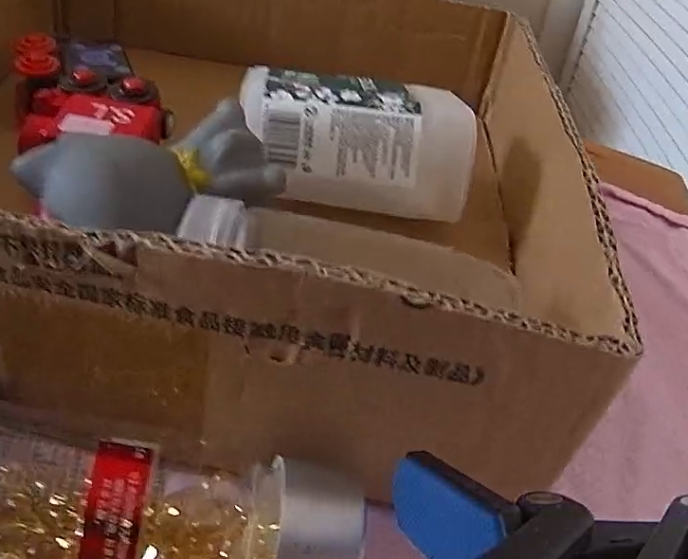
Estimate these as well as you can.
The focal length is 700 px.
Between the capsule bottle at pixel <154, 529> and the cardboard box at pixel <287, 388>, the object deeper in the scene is the cardboard box.
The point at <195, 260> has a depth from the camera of 14.1 centimeters.
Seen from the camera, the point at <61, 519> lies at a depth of 13.3 centimeters.
